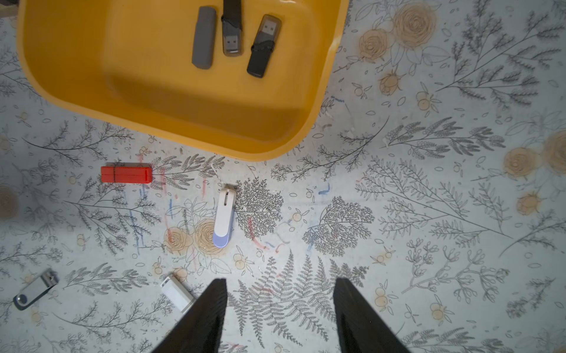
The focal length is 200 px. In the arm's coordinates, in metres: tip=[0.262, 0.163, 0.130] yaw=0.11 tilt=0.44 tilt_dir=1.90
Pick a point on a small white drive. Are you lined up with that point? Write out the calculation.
Small white drive: at (175, 292)
Spot straight below the gripper: (292, 223)
Gap right in the image ≈ -0.129 m
Gap up in the image ≈ -0.076 m
Image right, in the arm's axes = (cos(yaw), sin(yaw)) = (cos(0.11), sin(0.11)) = (0.994, 0.110)
Image up, in the arm's axes = (-sin(yaw), cos(yaw)) = (-0.110, 0.994)
Move = gap right × image right + gap up × image up = -0.129 × (0.994, 0.110) + (-0.076) × (-0.110, 0.994) = (-0.120, -0.090) m
Goal = tip + move = (0.262, 0.163) + (-0.120, -0.090) = (0.142, 0.073) m
Length of the move = √((-0.120)² + (-0.090)²) = 0.150 m
Lined up (within 0.02 m)? 0.150 ≥ 0.02, so no
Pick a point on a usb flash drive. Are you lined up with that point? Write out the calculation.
Usb flash drive: at (268, 32)
Spot straight below the gripper: (292, 223)
Gap right in the image ≈ -0.025 m
Gap up in the image ≈ 0.178 m
Image right, in the arm's axes = (cos(yaw), sin(yaw)) = (cos(0.11), sin(0.11)) = (0.994, 0.110)
Image up, in the arm's axes = (-sin(yaw), cos(yaw)) = (-0.110, 0.994)
Move = gap right × image right + gap up × image up = -0.025 × (0.994, 0.110) + 0.178 × (-0.110, 0.994) = (-0.044, 0.174) m
Goal = tip + move = (0.262, 0.163) + (-0.044, 0.174) = (0.218, 0.337) m
Length of the move = √((-0.044)² + 0.174²) = 0.179 m
Lined up (within 0.02 m)? 0.179 ≥ 0.02, so no
